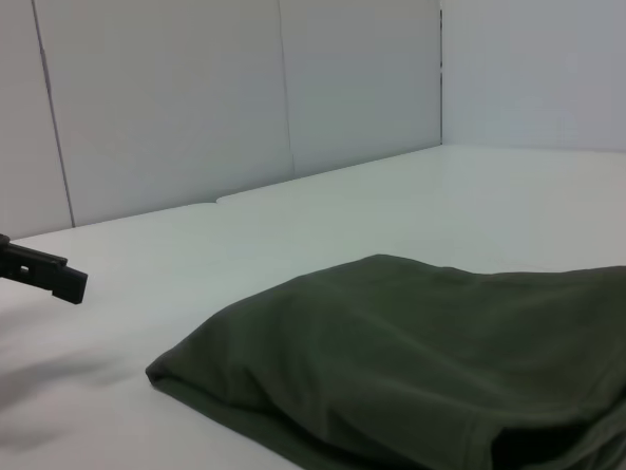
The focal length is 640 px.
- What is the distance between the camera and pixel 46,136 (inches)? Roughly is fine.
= 33
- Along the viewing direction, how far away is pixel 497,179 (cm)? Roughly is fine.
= 98
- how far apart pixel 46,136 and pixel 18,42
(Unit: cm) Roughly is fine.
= 12
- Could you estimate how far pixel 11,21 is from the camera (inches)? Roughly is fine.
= 31
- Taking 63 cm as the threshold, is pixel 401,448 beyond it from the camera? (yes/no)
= no
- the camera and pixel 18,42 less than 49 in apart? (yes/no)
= yes
